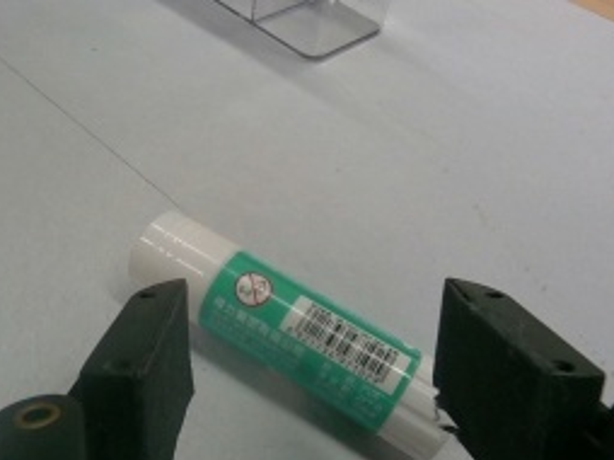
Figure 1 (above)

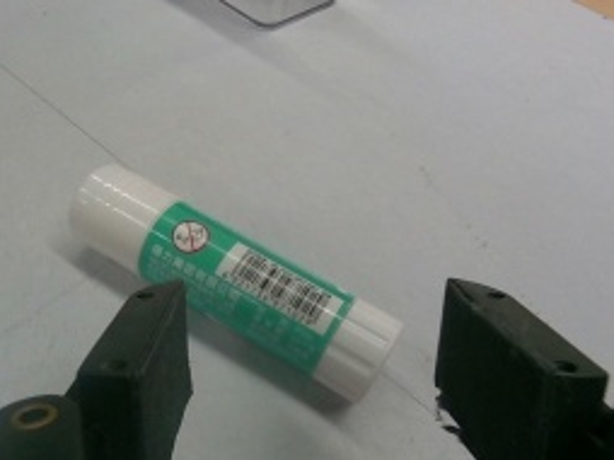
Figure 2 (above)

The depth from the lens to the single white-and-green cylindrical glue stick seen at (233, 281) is 13.8 cm.
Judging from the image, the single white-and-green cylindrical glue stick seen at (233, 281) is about 9.7 cm long.
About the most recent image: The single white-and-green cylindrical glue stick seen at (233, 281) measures 2.3 cm across.
